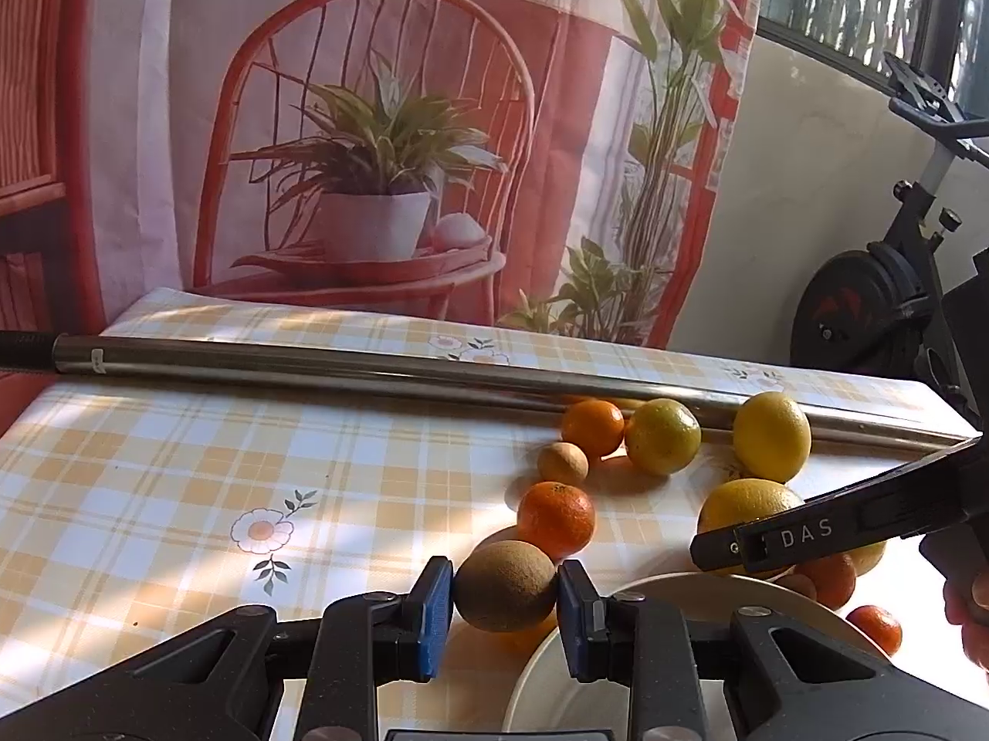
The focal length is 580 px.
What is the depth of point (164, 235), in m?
0.481
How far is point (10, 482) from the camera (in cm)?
24.1
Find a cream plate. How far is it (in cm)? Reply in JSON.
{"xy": [548, 701], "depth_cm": 18.9}
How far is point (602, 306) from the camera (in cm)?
95.9
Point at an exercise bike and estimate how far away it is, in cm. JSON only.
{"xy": [869, 310], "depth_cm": 112.3}
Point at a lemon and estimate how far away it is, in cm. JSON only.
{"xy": [771, 425], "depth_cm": 34.5}
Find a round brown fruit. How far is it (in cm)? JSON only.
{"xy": [505, 582], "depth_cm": 14.0}
